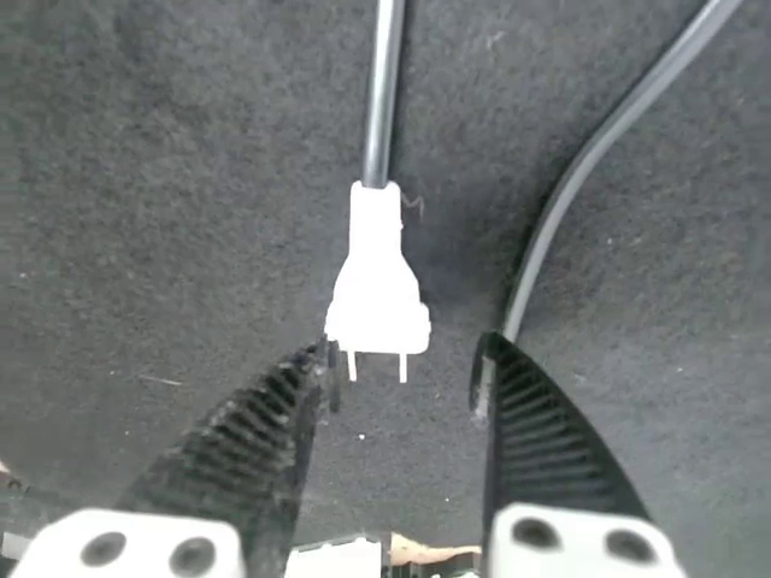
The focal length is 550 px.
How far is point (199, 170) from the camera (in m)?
0.108
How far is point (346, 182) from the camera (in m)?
0.109
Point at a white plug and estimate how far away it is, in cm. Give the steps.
Location: (376, 316)
Opposite edges: (377, 351), (381, 189)
Span in the image = sqrt((381 - 377)^2 + (351 - 189)^2) = 162 px
Real span: about 3.5 cm
Depth = focal length * real span / span in the image = 550 * 3.5 / 162 = 11.9 cm
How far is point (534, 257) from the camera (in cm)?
11.7
